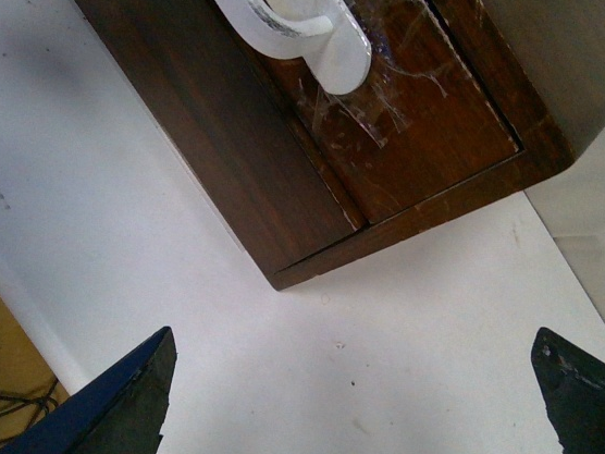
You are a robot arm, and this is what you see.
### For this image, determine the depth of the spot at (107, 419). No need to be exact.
7cm.

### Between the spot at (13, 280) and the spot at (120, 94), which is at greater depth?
The spot at (120, 94).

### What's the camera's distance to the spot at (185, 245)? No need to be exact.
28cm.

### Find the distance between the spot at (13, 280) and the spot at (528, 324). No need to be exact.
45cm.

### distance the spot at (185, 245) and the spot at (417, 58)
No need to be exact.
19cm.

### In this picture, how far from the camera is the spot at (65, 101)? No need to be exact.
28cm.

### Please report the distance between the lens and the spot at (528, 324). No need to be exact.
45cm.

